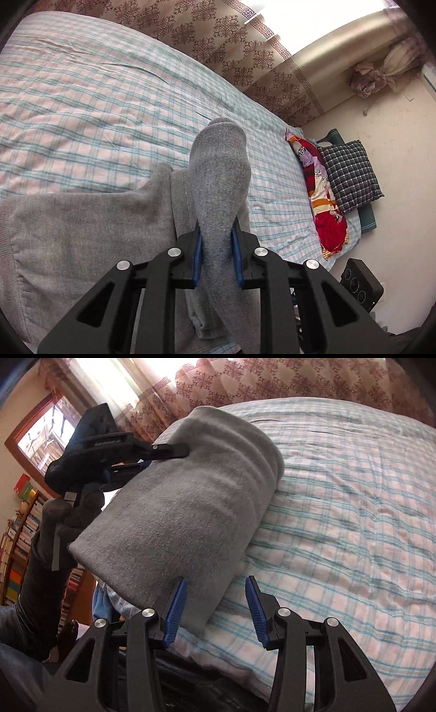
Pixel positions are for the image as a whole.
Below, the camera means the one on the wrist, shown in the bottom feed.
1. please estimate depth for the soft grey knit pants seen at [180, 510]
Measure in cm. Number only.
13.8
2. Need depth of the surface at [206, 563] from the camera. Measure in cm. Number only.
14.7
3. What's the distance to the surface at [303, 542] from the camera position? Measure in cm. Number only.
19.3
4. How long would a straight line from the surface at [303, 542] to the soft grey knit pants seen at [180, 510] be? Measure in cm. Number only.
15.4
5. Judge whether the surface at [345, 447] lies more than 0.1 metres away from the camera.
yes
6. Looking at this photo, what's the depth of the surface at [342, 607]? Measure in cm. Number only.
13.2
